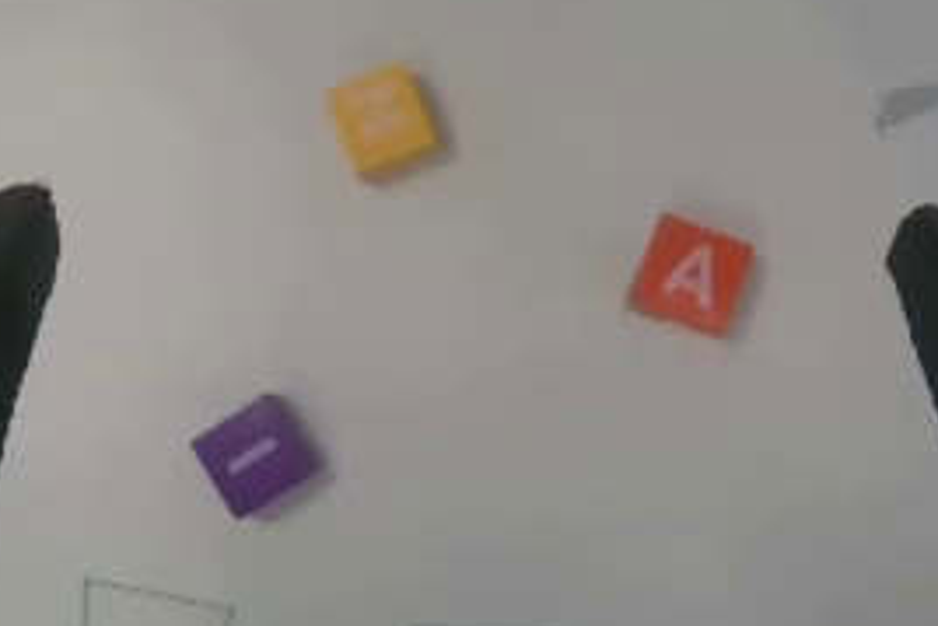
### What's the grasp width for the yellow block? Reply in plain English.
It measures about 1.2 in.

### What's the z-distance of the yellow block from the camera? Reply in plain English.
About 14.4 in.

